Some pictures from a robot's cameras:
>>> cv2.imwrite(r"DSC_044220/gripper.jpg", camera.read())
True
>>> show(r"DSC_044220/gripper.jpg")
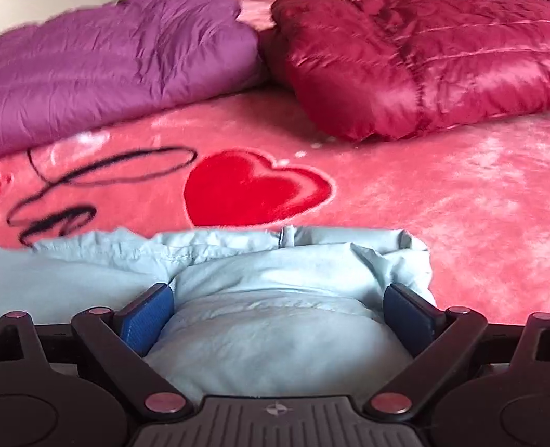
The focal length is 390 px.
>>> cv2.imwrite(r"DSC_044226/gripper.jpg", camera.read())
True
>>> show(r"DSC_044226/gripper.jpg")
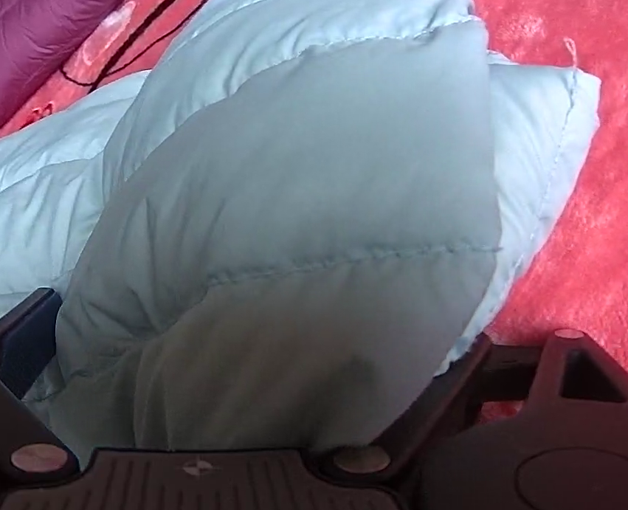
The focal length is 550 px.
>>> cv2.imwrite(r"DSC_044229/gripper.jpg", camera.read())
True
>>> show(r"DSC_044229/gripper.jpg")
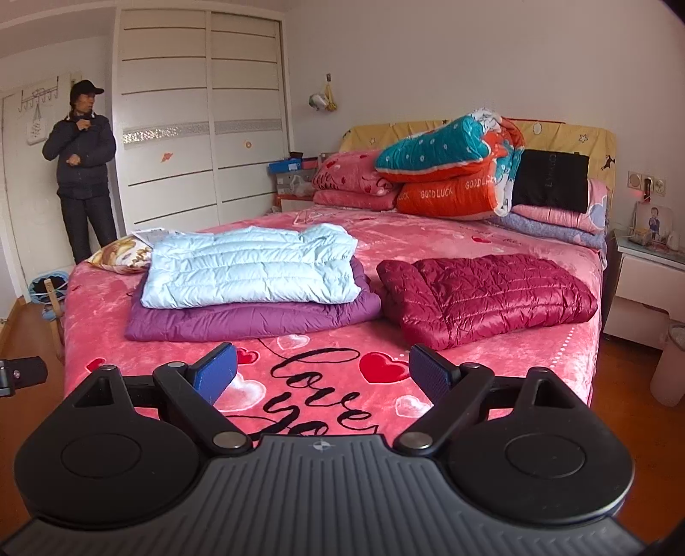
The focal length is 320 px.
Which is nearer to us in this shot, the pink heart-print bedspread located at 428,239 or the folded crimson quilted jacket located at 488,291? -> folded crimson quilted jacket
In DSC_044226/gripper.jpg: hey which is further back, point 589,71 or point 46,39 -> point 46,39
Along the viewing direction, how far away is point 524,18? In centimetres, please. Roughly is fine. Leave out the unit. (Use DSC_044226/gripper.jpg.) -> 15
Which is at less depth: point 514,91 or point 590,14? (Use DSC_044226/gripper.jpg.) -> point 514,91
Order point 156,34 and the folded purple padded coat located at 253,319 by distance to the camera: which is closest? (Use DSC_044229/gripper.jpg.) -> folded purple padded coat located at 253,319
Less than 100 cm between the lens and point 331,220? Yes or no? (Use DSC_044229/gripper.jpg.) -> No.
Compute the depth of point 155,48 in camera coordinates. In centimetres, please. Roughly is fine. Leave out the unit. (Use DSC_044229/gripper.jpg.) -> 163
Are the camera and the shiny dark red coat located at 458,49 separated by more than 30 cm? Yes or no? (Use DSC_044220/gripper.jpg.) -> No.
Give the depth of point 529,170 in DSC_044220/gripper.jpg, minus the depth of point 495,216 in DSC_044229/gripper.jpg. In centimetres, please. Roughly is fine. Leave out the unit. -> -91
